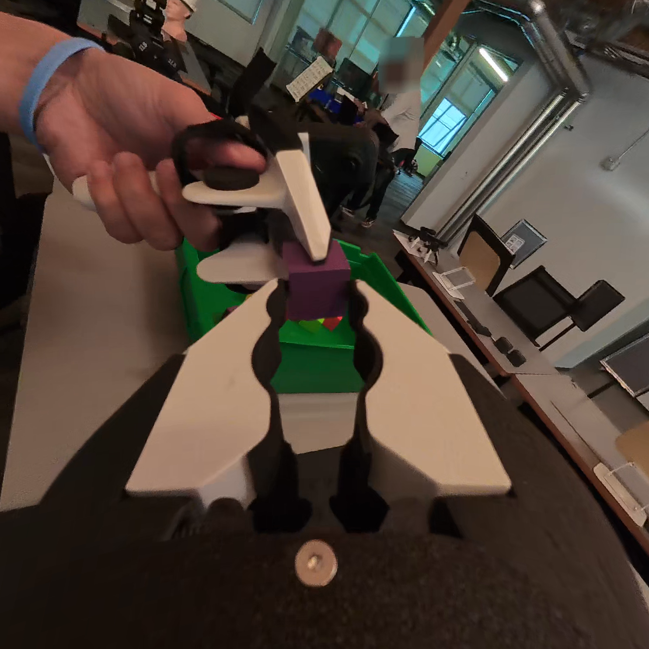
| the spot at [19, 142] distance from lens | 1.97 m. |
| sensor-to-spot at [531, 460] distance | 0.07 m. |
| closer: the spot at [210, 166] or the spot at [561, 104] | The spot at [210, 166]. |
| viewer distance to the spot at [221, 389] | 0.08 m. |
